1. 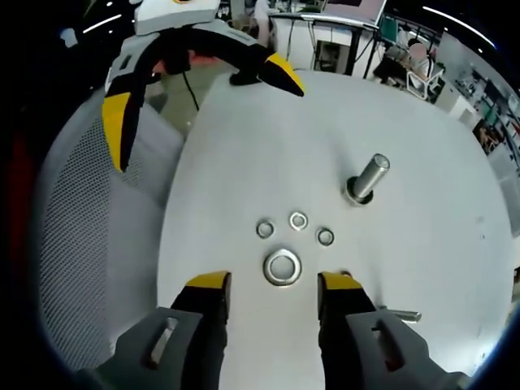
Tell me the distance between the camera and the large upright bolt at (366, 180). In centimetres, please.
14.5 centimetres
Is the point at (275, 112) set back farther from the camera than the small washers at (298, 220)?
yes
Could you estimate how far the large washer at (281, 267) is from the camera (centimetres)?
15.3 centimetres
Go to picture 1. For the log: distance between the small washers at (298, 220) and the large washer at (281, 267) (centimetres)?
5.1 centimetres
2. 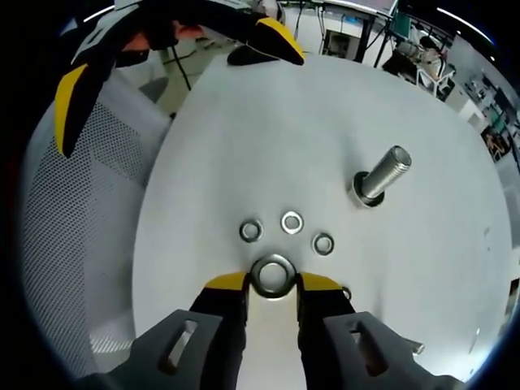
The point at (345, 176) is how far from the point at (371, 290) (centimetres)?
11.2 centimetres
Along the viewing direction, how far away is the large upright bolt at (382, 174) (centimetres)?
10.5 centimetres
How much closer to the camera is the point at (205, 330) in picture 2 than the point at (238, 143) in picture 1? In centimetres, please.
18.2 centimetres
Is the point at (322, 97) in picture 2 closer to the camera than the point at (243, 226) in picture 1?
no
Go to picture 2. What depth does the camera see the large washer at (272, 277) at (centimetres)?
12.3 centimetres
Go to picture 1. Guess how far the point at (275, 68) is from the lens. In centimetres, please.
12.4 centimetres
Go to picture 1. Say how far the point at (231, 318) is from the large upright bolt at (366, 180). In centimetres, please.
18.3 centimetres
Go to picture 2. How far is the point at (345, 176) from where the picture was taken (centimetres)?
15.7 centimetres
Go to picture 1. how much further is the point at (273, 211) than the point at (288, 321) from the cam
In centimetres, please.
5.2 centimetres
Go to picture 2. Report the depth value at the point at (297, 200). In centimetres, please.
14.9 centimetres
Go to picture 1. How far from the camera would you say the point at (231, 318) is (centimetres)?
13.1 centimetres
